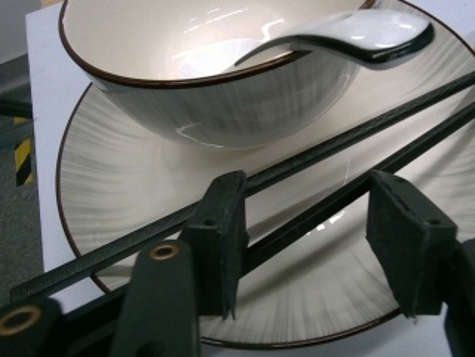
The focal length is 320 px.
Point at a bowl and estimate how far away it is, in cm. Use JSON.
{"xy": [155, 48], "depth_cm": 14.5}
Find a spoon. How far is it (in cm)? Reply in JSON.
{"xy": [377, 37], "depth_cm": 6.2}
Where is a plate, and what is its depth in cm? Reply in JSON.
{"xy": [315, 296], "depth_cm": 11.0}
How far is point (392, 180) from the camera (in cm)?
8.7
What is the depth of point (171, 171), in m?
0.153
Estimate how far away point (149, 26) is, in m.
0.142
